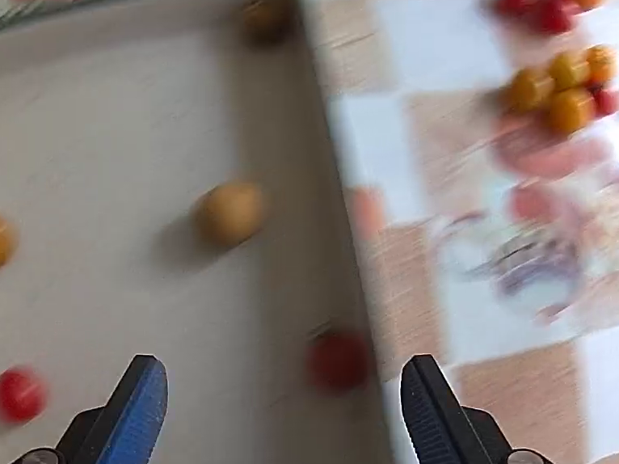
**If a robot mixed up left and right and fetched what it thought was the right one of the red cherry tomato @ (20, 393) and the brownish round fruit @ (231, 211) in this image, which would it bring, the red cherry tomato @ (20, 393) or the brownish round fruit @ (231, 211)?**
The red cherry tomato

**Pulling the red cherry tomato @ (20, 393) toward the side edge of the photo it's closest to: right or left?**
Left

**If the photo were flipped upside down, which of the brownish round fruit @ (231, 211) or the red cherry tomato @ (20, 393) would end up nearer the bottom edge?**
The brownish round fruit

